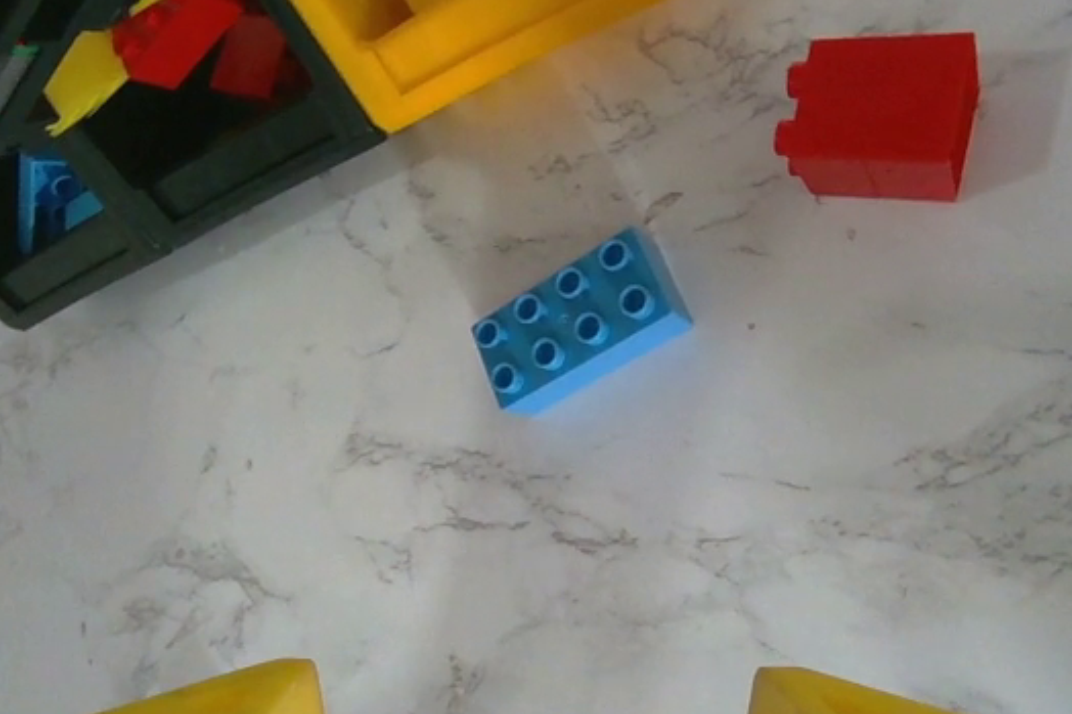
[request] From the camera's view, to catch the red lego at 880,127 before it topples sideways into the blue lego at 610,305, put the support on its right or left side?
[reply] left
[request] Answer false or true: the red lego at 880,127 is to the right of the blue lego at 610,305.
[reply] true
